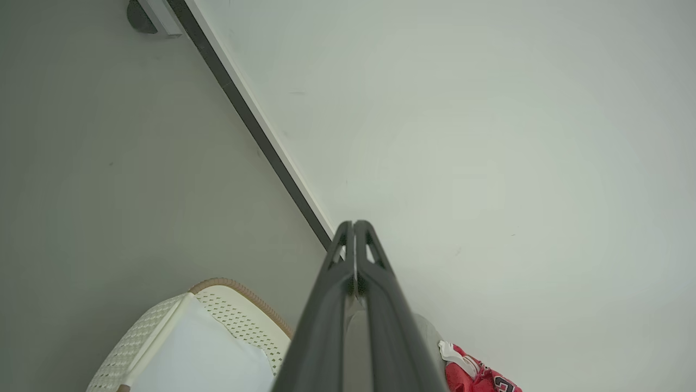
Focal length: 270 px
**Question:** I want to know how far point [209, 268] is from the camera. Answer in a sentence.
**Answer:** The estimated depth of point [209, 268] from the camera is 54.5 centimetres.

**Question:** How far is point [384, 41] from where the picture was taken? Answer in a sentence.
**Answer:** Point [384, 41] has a depth from the camera of 58.8 centimetres.

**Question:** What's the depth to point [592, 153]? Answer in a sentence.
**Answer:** The estimated depth of point [592, 153] from the camera is 61.8 centimetres.

